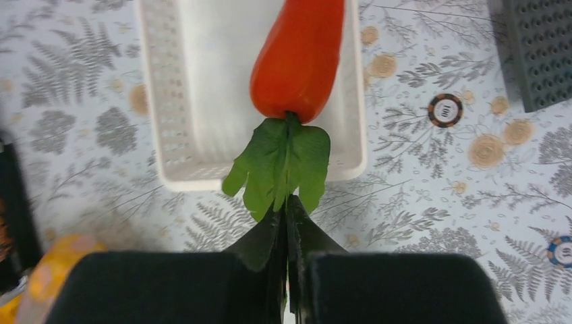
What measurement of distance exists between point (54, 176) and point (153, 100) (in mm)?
229

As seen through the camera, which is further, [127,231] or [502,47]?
[127,231]

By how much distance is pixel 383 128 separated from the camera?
1.159 ft

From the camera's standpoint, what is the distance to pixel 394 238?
36.9cm

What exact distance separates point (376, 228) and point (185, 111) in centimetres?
27.9

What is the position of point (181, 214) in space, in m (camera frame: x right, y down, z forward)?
(-0.143, 0.066, 0.388)

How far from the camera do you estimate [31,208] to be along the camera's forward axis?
401 mm

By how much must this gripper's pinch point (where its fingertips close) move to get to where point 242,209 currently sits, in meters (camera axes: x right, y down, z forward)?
(-0.059, 0.039, 0.231)

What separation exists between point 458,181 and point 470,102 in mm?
95

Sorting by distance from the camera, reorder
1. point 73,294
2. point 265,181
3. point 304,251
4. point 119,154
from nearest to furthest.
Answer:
point 73,294 < point 304,251 < point 265,181 < point 119,154

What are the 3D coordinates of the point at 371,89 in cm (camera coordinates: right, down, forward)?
(9.9, -9.1, 34.9)

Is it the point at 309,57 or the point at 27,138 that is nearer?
the point at 309,57

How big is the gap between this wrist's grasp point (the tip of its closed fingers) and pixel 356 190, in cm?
23.3

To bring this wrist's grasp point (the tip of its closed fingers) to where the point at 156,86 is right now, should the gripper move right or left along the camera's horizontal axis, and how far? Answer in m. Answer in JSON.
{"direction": "left", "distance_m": 0.134}

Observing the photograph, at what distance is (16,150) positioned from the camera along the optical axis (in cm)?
39.2

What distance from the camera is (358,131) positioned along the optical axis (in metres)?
0.284

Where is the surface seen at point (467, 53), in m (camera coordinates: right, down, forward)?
(0.207, -0.129, 0.335)

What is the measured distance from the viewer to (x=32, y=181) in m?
0.400

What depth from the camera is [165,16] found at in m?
0.325

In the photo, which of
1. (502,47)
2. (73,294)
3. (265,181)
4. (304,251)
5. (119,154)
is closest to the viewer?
(73,294)

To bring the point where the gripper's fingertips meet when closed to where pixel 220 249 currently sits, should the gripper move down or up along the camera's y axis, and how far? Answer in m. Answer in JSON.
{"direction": "down", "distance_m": 0.094}

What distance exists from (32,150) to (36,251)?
0.457 ft

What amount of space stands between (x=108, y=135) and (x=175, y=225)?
14.8cm

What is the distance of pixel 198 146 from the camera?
37.4 cm

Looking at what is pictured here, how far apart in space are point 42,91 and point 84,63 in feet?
0.236

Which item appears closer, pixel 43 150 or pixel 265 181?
pixel 265 181

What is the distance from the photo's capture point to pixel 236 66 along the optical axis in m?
0.355
